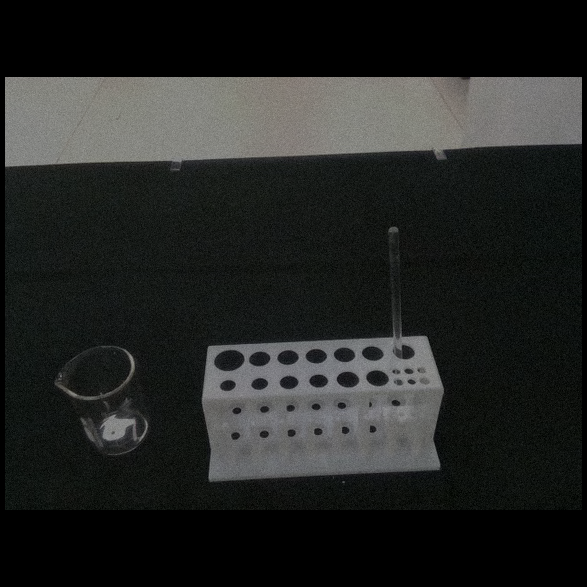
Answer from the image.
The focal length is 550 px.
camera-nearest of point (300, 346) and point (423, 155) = point (300, 346)
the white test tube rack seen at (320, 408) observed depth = 54.1 cm
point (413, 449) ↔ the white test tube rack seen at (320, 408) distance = 10.3 cm
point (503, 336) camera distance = 68.9 cm
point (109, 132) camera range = 285.0 cm
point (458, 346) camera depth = 67.7 cm
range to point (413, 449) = 55.2 cm
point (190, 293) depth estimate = 76.3 cm
